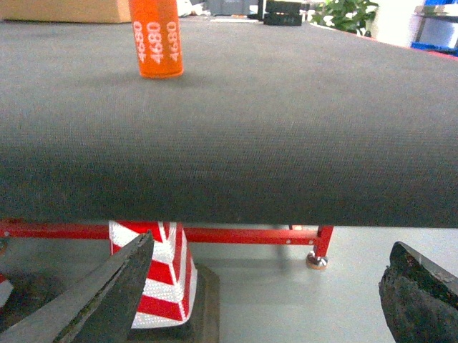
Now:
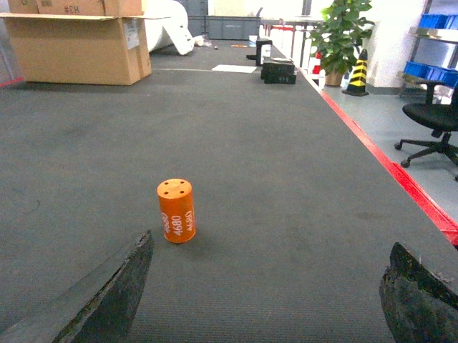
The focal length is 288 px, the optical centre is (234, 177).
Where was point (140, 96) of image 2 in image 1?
[129, 27]
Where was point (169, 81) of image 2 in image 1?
hidden
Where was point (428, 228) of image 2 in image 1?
out of view
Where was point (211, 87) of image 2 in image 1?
[209, 25]
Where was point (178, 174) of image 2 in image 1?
hidden
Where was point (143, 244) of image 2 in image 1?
on the gripper
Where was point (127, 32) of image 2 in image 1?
out of view
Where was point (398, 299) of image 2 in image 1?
on the gripper
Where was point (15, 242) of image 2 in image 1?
out of view
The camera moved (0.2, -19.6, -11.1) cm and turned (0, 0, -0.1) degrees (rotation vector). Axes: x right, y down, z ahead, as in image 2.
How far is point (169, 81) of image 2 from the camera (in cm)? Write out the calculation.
In image 1: hidden, so can't triangulate
Estimated depth ≈ 124.5 cm
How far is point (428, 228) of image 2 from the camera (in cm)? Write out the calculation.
In image 1: out of view, so can't triangulate
Estimated depth ≈ 44.6 cm
